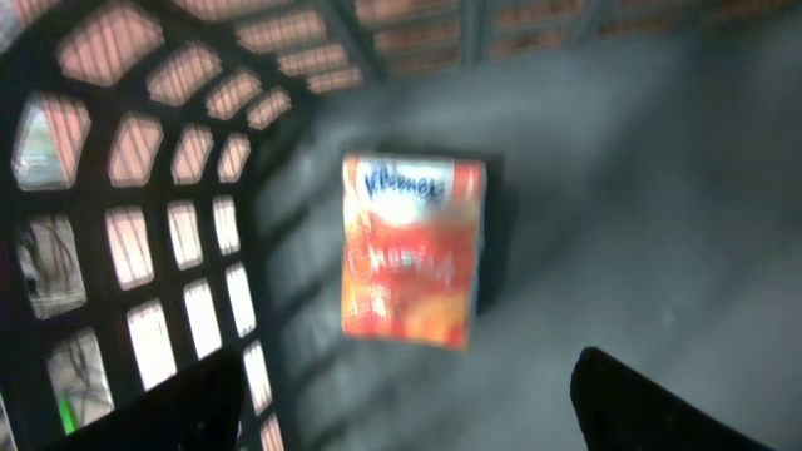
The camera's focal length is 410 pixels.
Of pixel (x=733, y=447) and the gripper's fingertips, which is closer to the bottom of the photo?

Pixel (x=733, y=447)

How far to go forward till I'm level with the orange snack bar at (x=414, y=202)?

Around 6.8 cm

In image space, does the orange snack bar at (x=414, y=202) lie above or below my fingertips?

Above

